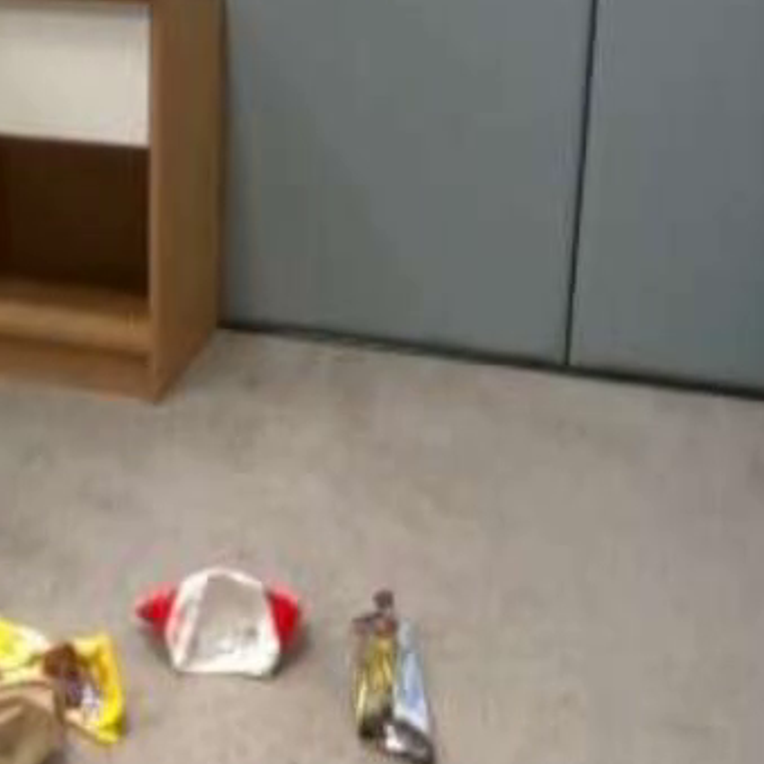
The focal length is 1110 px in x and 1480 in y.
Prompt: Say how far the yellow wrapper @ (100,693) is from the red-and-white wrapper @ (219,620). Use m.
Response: Approx. 0.125 meters.

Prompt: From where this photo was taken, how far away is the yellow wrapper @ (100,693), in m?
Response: Approx. 0.952 meters.

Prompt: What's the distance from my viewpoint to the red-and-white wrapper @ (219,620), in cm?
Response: Approx. 101.8 centimeters.

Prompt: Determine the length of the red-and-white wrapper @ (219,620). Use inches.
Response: Approx. 5.8 inches.

